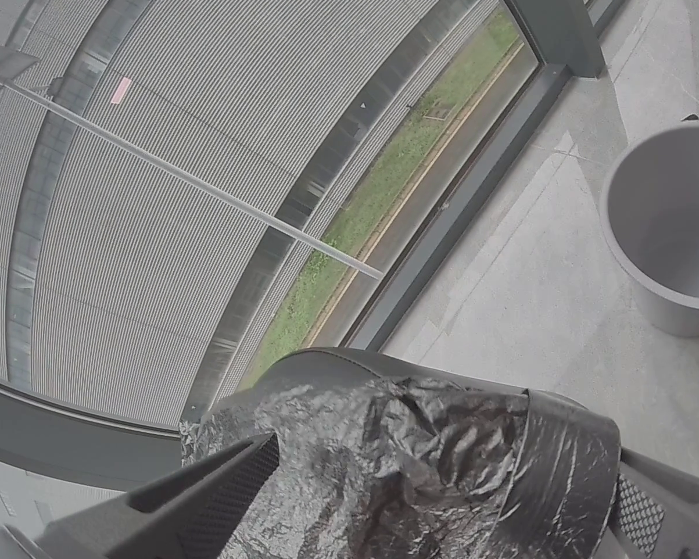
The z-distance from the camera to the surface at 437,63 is 55.2 cm.
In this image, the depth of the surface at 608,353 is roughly 36.1 cm.
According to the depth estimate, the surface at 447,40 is 53.0 cm from the camera.
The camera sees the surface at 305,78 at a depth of 49.6 cm.
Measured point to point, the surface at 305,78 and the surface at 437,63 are 29.0 cm apart.
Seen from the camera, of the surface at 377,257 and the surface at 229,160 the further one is the surface at 377,257.
